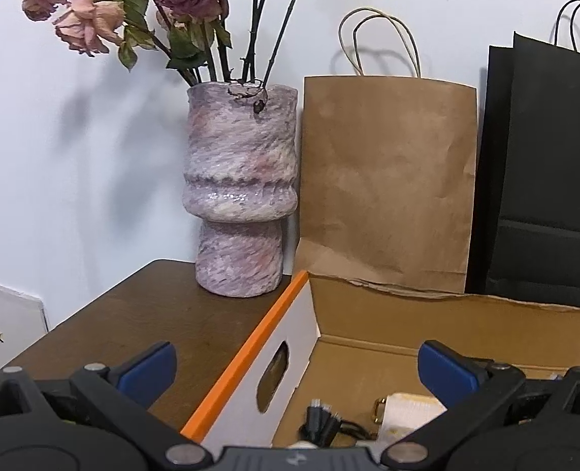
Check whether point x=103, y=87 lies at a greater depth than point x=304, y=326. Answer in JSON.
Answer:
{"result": true}
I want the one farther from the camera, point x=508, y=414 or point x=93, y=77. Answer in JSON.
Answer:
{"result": "point x=93, y=77"}
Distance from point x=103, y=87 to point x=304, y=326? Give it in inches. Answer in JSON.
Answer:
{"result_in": 19.7}
